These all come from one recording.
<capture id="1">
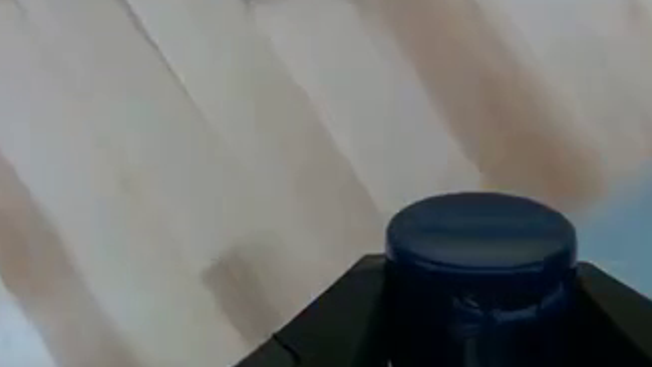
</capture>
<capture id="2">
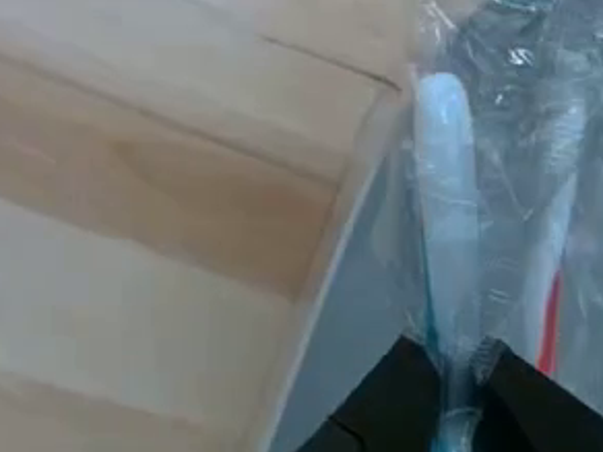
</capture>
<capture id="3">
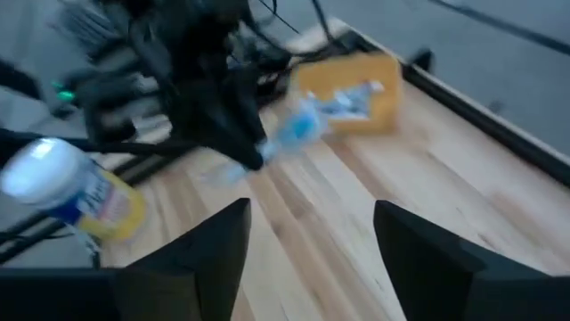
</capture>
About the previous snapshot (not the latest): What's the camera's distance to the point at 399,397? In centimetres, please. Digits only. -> 7.9
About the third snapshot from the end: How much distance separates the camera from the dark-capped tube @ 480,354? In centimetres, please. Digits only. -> 8.8
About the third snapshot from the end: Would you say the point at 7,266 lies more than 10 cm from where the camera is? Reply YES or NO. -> YES
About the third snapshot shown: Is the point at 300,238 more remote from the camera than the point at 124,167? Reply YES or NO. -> NO
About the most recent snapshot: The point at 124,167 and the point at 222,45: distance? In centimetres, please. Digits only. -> 56.3
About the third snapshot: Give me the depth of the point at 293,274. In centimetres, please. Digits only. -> 45.3
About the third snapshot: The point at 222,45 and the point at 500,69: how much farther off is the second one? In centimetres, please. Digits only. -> 145.7
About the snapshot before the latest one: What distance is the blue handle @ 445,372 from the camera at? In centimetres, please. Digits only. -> 9.2
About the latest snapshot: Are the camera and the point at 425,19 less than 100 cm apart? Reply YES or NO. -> NO
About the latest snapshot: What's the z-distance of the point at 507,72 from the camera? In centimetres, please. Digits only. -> 166.7
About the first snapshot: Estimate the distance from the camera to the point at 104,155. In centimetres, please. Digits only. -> 30.9
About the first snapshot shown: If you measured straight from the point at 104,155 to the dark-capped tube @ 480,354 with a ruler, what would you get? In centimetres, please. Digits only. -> 25.4
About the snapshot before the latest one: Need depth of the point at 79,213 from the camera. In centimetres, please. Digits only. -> 18.5
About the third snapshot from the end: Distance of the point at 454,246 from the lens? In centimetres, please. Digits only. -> 9.2
